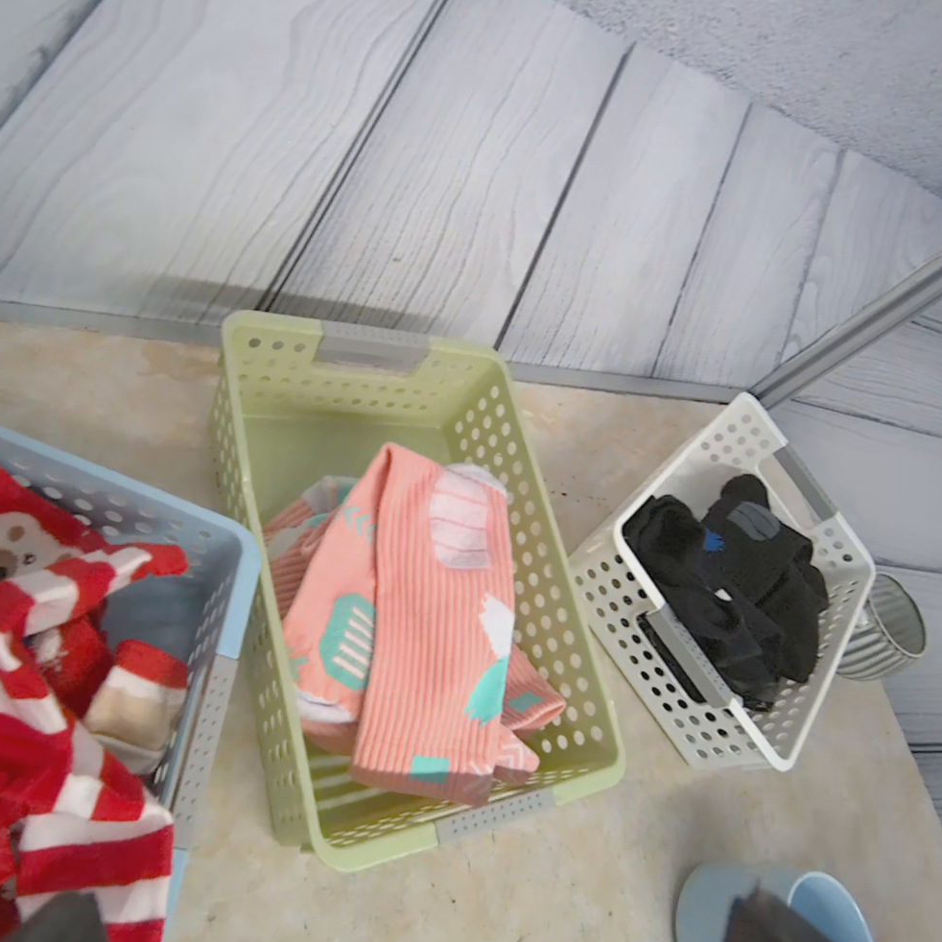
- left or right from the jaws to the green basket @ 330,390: left
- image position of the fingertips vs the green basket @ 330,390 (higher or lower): lower
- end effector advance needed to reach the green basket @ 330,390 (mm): 385
